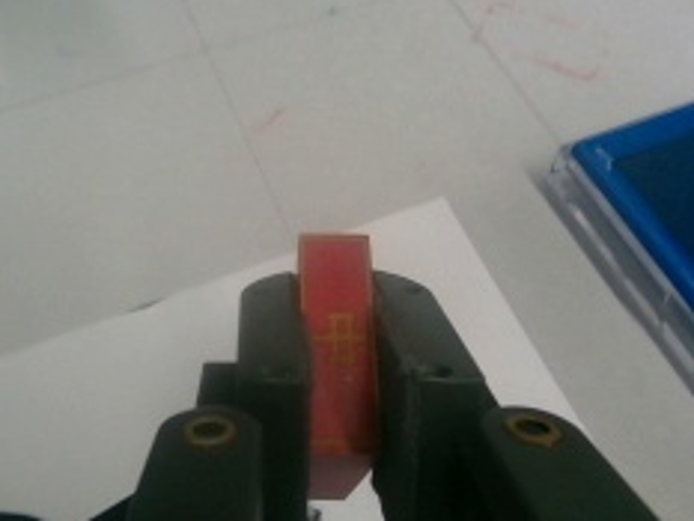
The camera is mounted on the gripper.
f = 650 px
depth of the surface at (501, 480) (inches)	2.6
depth of the small red stamp block at (338, 361) (inches)	3.6
depth of the surface at (537, 495) (inches)	2.5
depth of the surface at (296, 486) (inches)	3.1
depth of the surface at (424, 126) (inches)	8.5
depth of the surface at (269, 477) (inches)	3.1
the surface at (102, 19) camera distance (inches)	9.4
